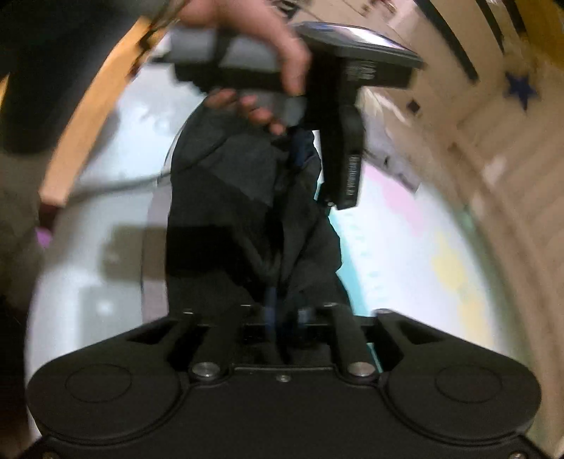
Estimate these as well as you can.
[INFO] distance the surface at (439,197) to the surface at (113,278): 106.3 cm
[INFO] distance the surface at (73,267) to the surface at (403,197): 65.2 cm
[INFO] distance the surface at (89,271) to the surface at (131,258): 3.4 cm
[INFO] sensor-to-surface at (73,267) distance: 13.5 cm
[INFO] farther target (the surface at (439,197), the surface at (131,258)): the surface at (439,197)
[INFO] more distant of the surface at (113,278) / the surface at (403,197): the surface at (403,197)
[INFO] viewer distance to the surface at (332,111): 16.9 cm
